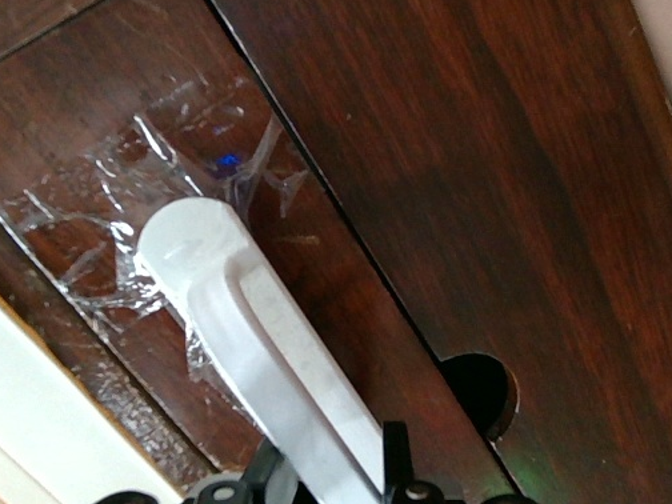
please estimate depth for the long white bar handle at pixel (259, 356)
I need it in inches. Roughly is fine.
~6 in.
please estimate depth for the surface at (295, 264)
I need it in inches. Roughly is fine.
~6 in.
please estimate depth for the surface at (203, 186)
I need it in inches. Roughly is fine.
~6 in.
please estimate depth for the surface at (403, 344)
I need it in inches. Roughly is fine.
~7 in.
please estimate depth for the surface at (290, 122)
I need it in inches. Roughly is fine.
~6 in.
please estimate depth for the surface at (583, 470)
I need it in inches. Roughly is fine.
~8 in.
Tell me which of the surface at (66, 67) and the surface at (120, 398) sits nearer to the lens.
The surface at (66, 67).
